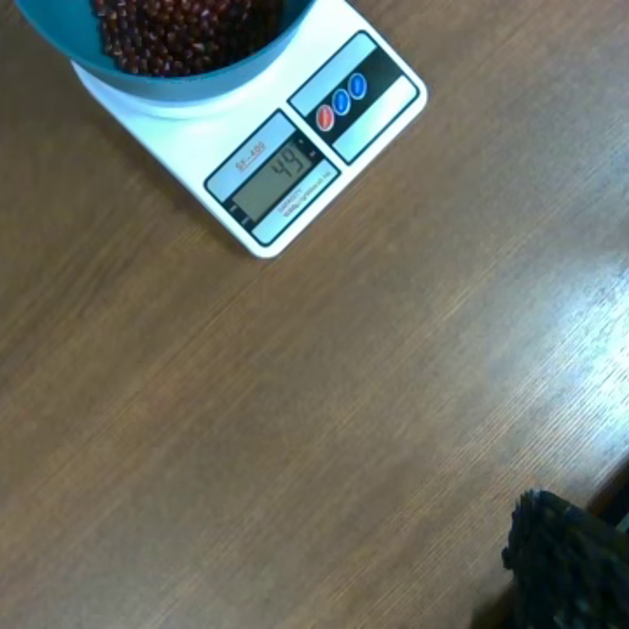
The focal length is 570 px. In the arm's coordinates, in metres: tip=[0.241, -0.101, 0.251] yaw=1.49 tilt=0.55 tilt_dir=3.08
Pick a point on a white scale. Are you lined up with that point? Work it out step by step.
White scale: pixel (266, 147)
Where the gripper would land: (260, 409)
Gap right in the picture ≈ 0.002 m
Gap up in the picture ≈ 0.160 m
Picture right, in the arm's axes = (cos(yaw), sin(yaw)) = (cos(1.49), sin(1.49)) = (0.081, 0.997)
Picture up, in the arm's axes = (-sin(yaw), cos(yaw)) = (-0.997, 0.081)
Move = gap right × picture right + gap up × picture up = 0.002 × (0.081, 0.997) + 0.160 × (-0.997, 0.081) = (-0.159, 0.015) m
Target = tip + move = (0.241, -0.101) + (-0.159, 0.015) = (0.082, -0.086) m
Distance to move = √((-0.159)² + 0.015²) = 0.160 m
Lined up (within 0.02 m)? 0.160 ≥ 0.02, so no
